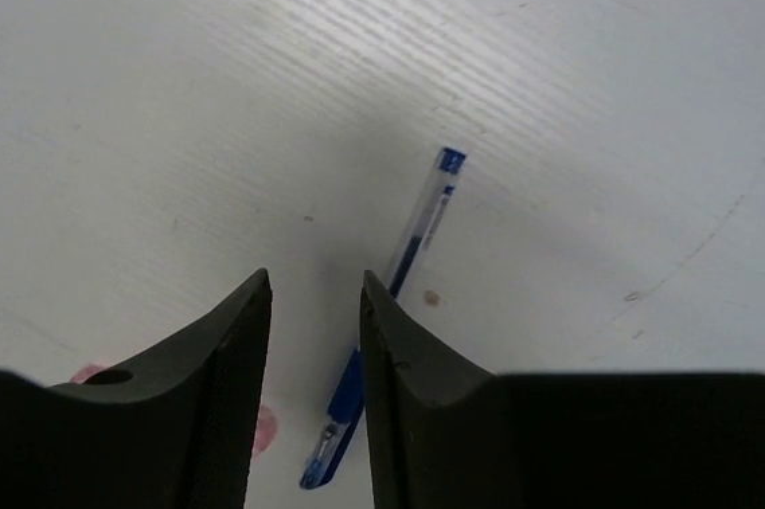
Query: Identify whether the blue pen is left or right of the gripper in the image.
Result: right
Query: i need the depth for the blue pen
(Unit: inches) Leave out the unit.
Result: 8.4
